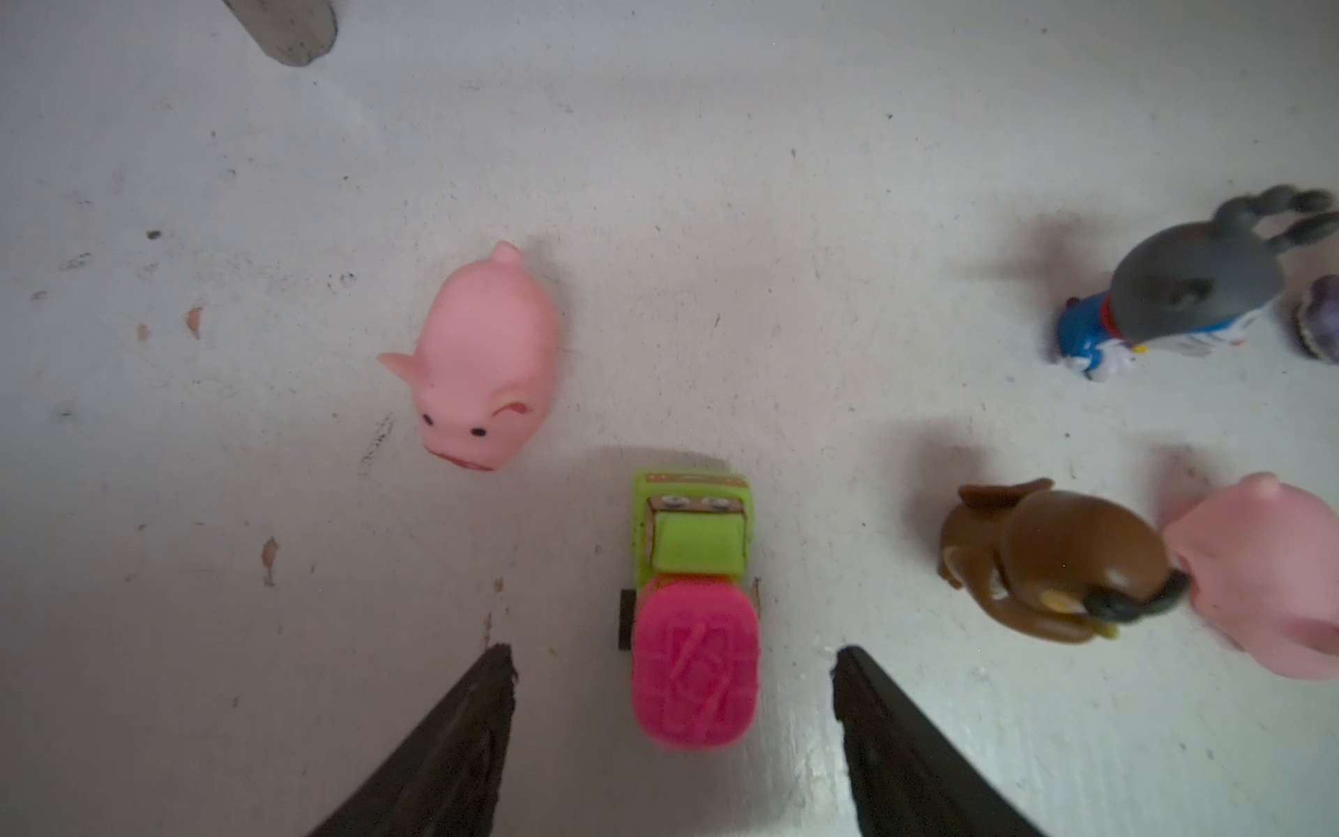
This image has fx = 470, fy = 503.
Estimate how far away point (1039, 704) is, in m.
0.122
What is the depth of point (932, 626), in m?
0.124
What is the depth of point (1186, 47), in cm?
16.7
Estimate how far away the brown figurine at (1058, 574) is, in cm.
9.5
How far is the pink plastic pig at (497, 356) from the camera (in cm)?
10.3
